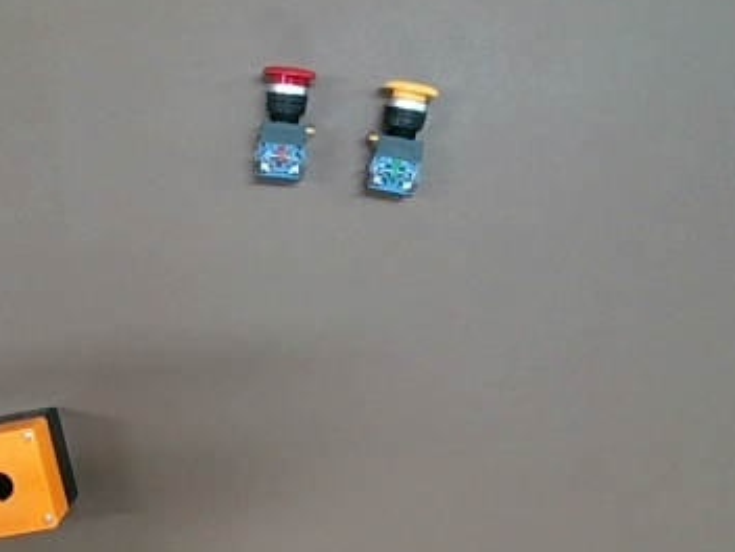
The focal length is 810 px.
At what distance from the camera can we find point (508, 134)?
24.27 inches

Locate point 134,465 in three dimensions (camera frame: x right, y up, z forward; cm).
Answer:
(-18.4, -15.0, 61.5)

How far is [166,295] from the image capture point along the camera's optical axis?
1.983 ft

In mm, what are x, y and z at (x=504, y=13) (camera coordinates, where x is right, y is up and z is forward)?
(95, 184, 607)

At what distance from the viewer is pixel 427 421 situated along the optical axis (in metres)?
0.634

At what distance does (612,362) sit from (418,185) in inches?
7.95

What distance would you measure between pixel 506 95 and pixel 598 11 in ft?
0.275

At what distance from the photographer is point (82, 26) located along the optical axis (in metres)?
0.578

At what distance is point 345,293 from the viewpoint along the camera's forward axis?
61.8 centimetres

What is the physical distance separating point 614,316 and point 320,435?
0.240 m

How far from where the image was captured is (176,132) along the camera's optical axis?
0.593 meters

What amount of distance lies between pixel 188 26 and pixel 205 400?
0.278 m

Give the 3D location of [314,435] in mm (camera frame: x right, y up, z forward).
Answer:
(-42, -125, 627)

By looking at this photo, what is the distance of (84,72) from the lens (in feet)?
1.909

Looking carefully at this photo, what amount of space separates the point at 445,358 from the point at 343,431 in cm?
9.7

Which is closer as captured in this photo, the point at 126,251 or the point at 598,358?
the point at 126,251

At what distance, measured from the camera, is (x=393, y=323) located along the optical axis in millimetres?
623

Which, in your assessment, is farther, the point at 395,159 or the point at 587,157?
the point at 587,157

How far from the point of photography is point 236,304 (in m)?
0.610

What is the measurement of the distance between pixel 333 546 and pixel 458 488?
110mm
